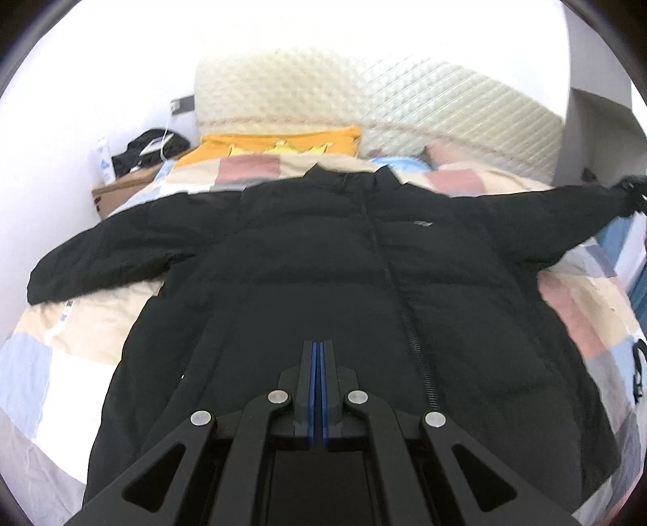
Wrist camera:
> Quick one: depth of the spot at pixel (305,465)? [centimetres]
11.8
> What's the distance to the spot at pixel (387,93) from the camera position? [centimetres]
70.8
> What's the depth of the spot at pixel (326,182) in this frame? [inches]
19.0
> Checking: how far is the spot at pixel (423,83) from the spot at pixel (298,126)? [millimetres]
526
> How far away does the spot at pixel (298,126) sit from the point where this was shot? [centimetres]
81.5
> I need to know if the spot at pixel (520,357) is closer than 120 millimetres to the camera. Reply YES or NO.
NO
